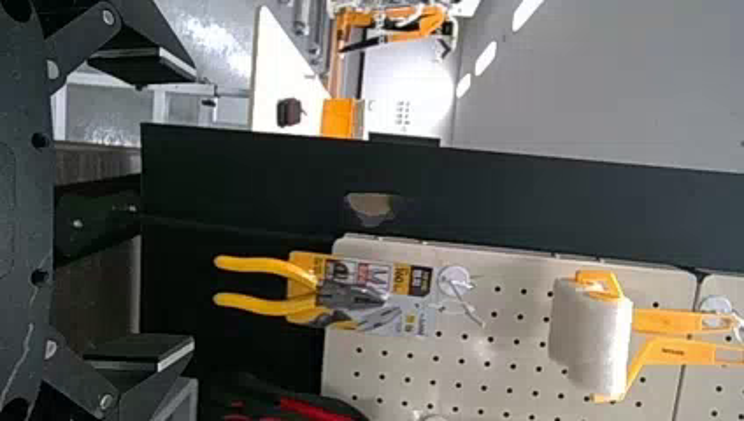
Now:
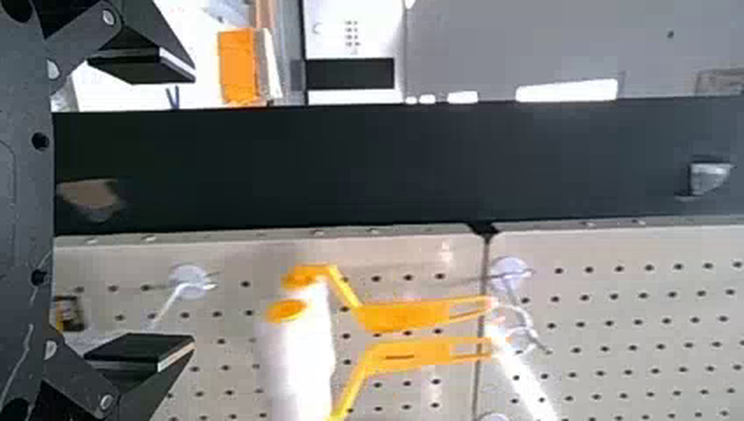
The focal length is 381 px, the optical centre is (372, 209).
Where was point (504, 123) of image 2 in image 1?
[711, 188]
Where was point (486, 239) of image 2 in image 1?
[700, 279]
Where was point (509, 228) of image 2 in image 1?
[714, 273]
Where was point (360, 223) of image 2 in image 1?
[583, 254]
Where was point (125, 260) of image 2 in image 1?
[408, 256]
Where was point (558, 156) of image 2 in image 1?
out of view
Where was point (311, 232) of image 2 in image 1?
[550, 255]
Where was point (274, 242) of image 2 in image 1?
[528, 258]
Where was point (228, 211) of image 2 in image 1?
[478, 231]
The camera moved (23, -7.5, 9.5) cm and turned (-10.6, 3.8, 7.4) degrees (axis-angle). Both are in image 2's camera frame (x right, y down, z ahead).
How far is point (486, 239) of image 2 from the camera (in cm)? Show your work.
In image 1: (700, 279)
Lens distortion: small
Without the rotation = (700, 279) rotated by (10.6, -3.8, -7.4) degrees = (658, 168)
Disparity in x = 658 - 486 = 172 px
Pixels from centre = 658 - 372 = 286 px
Depth = (focal length × move right - pixels from centre × move ahead) / disparity = (381 × 23 - 286 × 9.5) / 172 = (8763 - 2717) / 172 = 6046 / 172 = 35.2 cm
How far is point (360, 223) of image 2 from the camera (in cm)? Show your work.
In image 1: (583, 254)
Lens distortion: small
Without the rotation = (583, 254) rotated by (10.6, -3.8, -7.4) degrees = (551, 158)
Disparity in x = 551 - 360 = 191 px
Pixels from centre = 551 - 372 = 179 px
Depth = (focal length × move right - pixels from centre × move ahead) / disparity = (381 × 23 - 179 × 9.5) / 191 = (8763 - 1700.5) / 191 = 7062.5 / 191 = 37.0 cm
